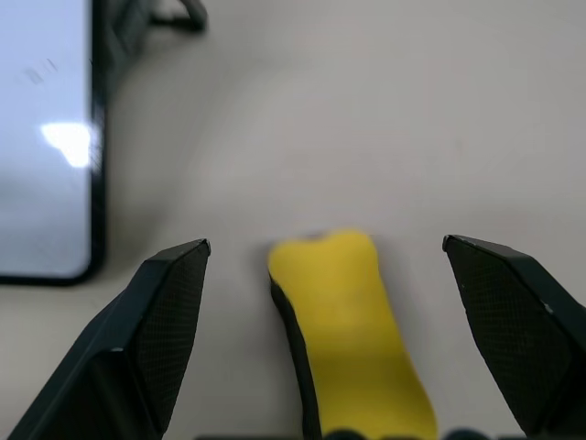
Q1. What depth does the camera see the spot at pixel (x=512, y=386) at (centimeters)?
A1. Somewhere near 7.5 centimeters.

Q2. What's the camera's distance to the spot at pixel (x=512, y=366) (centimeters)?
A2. Looks like 7.5 centimeters.

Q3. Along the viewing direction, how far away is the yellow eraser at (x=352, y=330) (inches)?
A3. It's roughly 4.9 inches from the lens.

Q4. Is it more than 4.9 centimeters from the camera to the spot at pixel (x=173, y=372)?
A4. yes

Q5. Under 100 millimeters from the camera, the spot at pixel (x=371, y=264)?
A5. no

